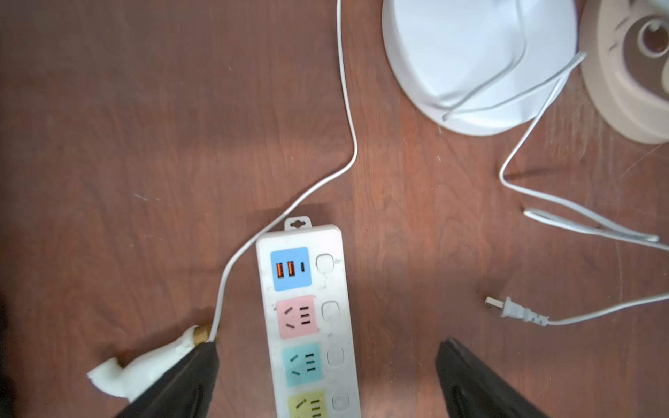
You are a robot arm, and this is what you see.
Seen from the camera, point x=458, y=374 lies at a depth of 8.3 cm.
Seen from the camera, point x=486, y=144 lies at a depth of 26.2 cm.
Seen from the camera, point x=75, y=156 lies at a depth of 21.5 cm.
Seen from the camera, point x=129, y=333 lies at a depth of 22.4 cm.
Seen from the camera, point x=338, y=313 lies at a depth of 22.0 cm.
